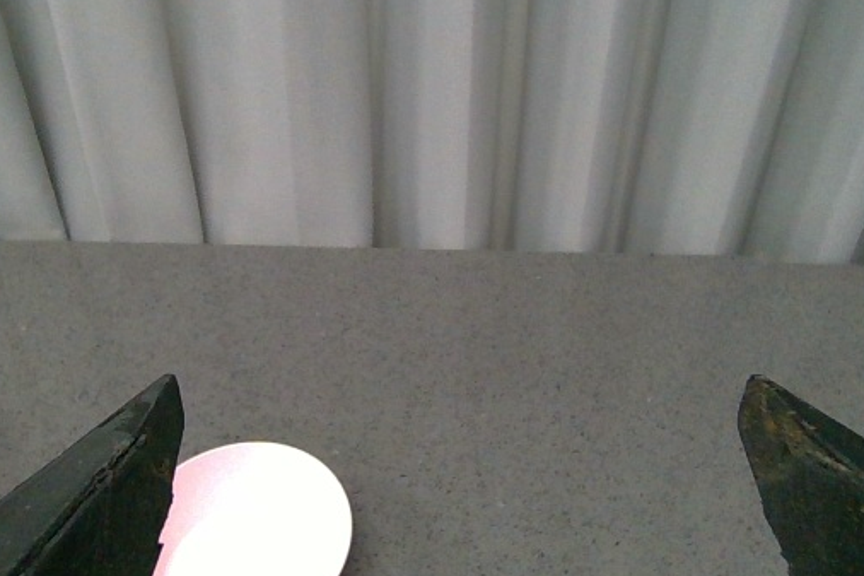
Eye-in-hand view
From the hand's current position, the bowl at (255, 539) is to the left.
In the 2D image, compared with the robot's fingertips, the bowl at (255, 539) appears lower.
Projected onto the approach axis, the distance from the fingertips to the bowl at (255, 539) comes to 0.184 meters.
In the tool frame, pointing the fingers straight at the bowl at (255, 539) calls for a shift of 0.090 meters to the left and 0.287 meters down.
